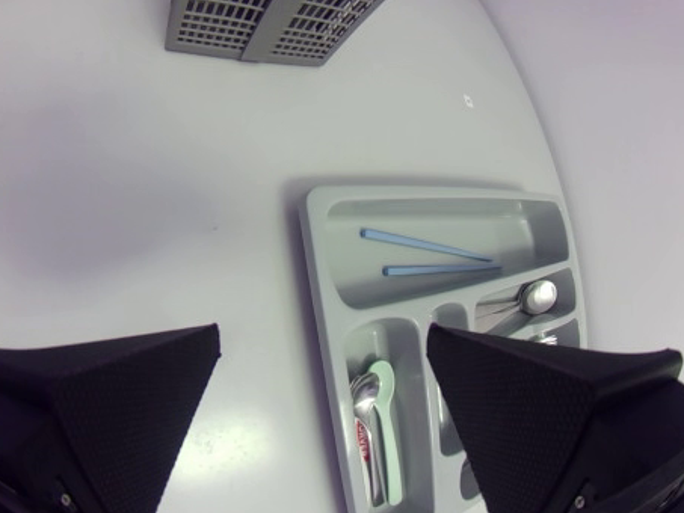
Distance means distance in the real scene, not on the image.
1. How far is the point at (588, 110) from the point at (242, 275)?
about 0.646 m
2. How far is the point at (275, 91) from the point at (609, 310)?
about 0.649 m
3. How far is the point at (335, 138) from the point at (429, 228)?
about 0.118 m
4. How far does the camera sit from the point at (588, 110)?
about 0.473 m
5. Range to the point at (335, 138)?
about 0.275 m
